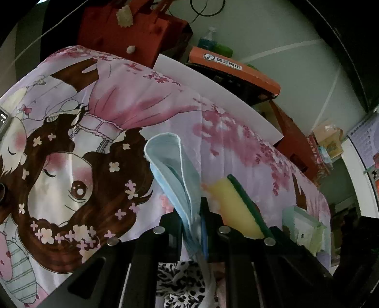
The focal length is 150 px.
Ranking the pale blue pleated face mask @ column 175, row 176 and pixel column 240, row 115 by distance from the camera, which comes out farther?
Answer: pixel column 240, row 115
Ranking the sponge @ column 236, row 208 and pixel column 138, row 49 by distance from the camera, which comes out farther?
Answer: pixel column 138, row 49
Ranking pixel column 287, row 142 and pixel column 278, row 93 by distance from the camera, which comes out farther?
Answer: pixel column 287, row 142
Ranking pixel column 210, row 61 and pixel column 303, row 109 by distance from the camera, which comes out farther?
Answer: pixel column 303, row 109
From this vantage point, how far off is pixel column 197, row 50? Report lengths in millimeters.
Answer: 287
I'd like to know the distance between the sponge @ column 236, row 208 and the pale blue pleated face mask @ column 175, row 176. Report lengths in millimeters.
Answer: 66
